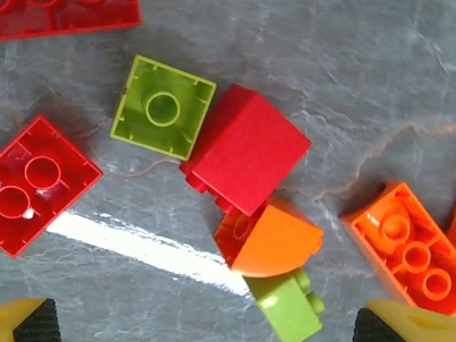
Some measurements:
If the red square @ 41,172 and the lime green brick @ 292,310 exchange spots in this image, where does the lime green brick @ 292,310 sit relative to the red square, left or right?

left

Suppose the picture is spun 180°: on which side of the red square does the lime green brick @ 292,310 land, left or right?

left

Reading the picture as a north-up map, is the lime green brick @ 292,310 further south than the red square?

yes

